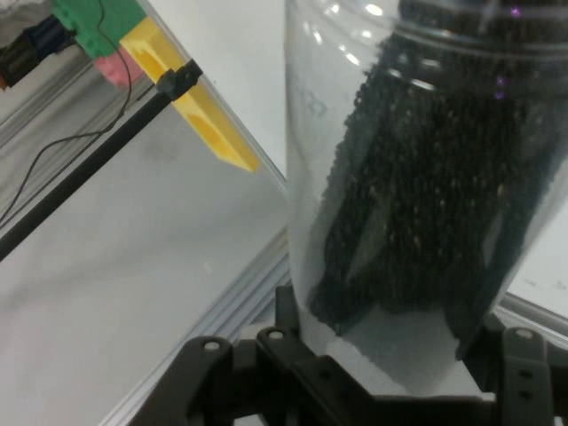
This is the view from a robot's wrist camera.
Question: I want to know how far the spot at pixel (x=39, y=136) is from the camera. No need to be exact. Tell me briefly.
Answer: That's 245 cm.

Question: I'd like to know which is nearer the camera: the spot at pixel (x=92, y=278) or the spot at pixel (x=36, y=96). Tell me briefly.
Answer: The closer one is the spot at pixel (x=92, y=278).

Question: What's the distance from my viewpoint to the spot at pixel (x=133, y=349)? No need to be exact. Tell me briefly.
Answer: I'd say 109 cm.

